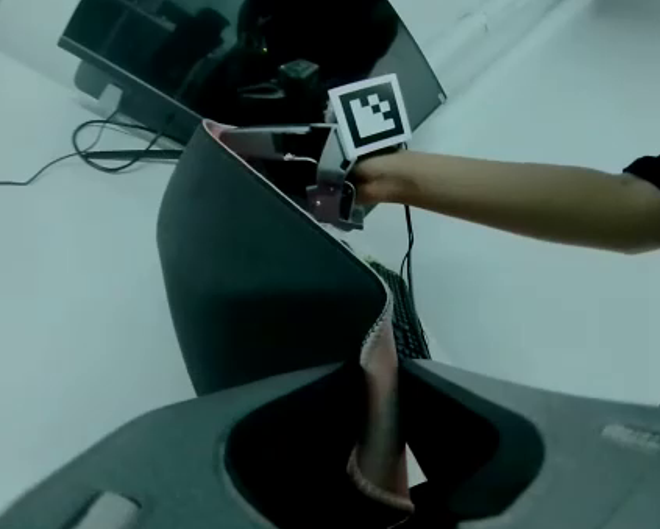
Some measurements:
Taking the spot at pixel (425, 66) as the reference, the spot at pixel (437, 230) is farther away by 49.8 cm.
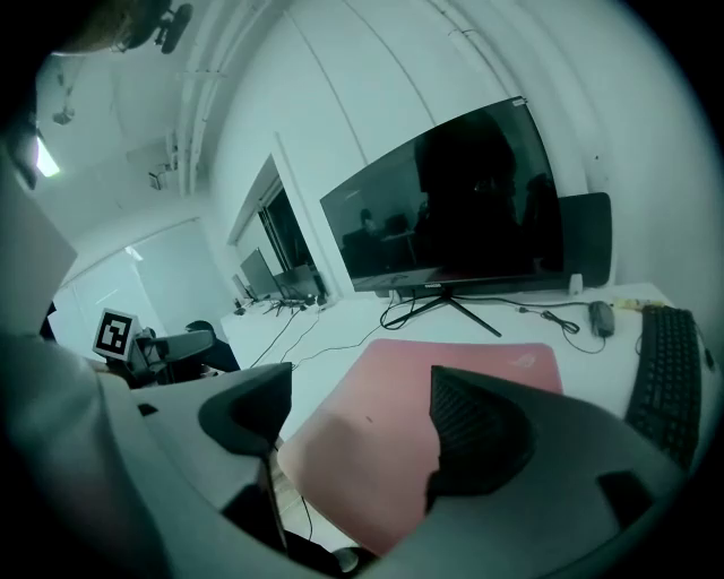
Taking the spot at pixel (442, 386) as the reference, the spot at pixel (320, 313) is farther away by 80.7 cm.
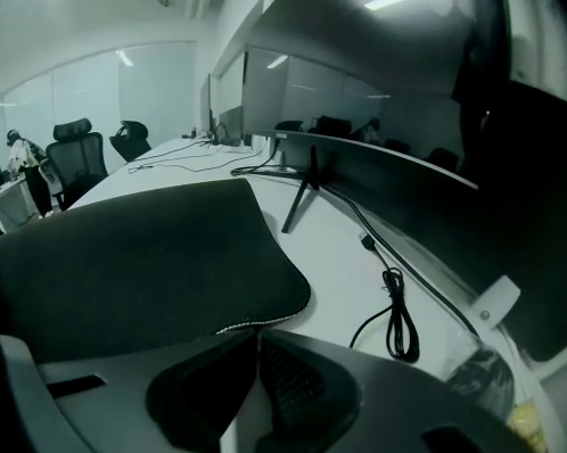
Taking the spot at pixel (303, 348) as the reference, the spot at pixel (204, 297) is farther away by 5.1 cm.
